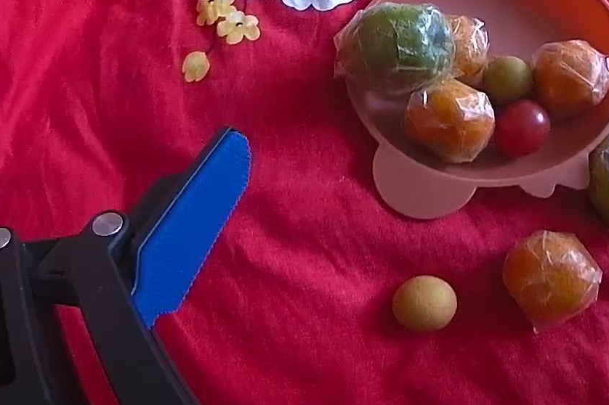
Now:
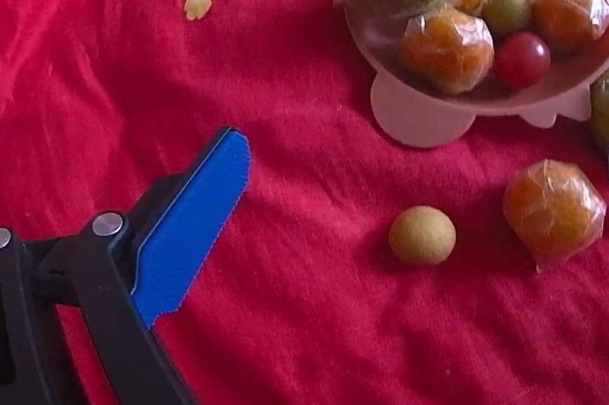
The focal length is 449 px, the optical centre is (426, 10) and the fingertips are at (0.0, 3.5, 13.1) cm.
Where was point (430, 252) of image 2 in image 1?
[432, 319]
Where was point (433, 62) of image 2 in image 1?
[435, 136]
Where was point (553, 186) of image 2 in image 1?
[551, 259]
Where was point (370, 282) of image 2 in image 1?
[375, 346]
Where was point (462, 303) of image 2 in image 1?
[463, 364]
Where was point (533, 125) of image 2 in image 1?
[533, 195]
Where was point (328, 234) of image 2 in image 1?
[334, 303]
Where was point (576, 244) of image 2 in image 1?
[572, 310]
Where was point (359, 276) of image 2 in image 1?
[364, 341]
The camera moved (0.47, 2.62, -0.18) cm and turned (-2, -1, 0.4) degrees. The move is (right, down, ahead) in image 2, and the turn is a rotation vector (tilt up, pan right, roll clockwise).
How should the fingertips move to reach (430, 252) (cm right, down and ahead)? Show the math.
In image 1: (432, 319)
Lens distortion: too large to triangulate
Depth by eye ≈ 15.5 cm
Right of the camera ≈ 0.1 cm
Down from the camera ≈ 9.3 cm
From the fingertips = (right, down, depth) - fingertips = (0.1, 9.3, 15.5) - (0.0, 3.5, 13.1) = (0.1, 5.8, 2.4) cm
Is that point where the fingertips would close? no
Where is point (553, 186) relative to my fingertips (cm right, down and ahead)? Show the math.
In image 1: (551, 259)
Lens distortion: too large to triangulate
Depth by eye ≈ 16.0 cm
Right of the camera ≈ 4.9 cm
Down from the camera ≈ 6.8 cm
From the fingertips = (right, down, depth) - fingertips = (4.9, 6.8, 16.0) - (0.0, 3.5, 13.1) = (4.9, 3.3, 2.9) cm
Is that point where the fingertips would close? no
